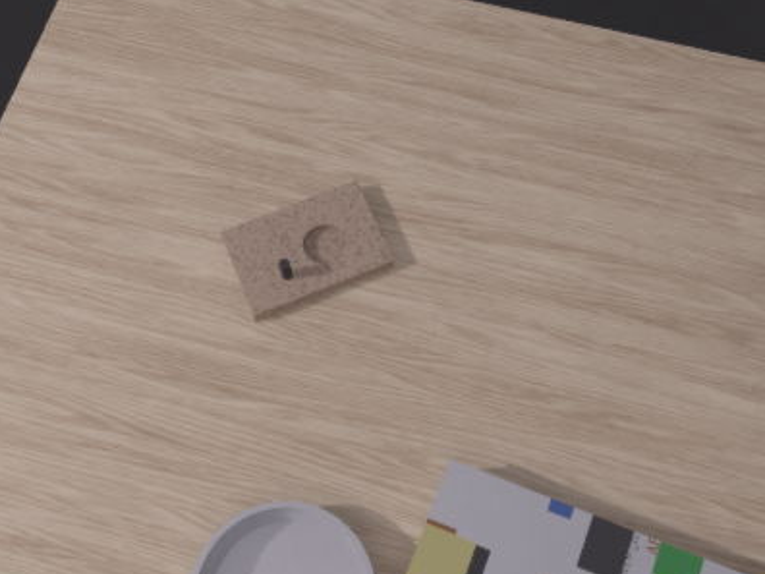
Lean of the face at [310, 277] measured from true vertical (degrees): 90
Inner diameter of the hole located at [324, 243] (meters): 0.030
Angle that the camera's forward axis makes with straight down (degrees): 22
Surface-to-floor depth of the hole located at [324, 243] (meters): 0.007
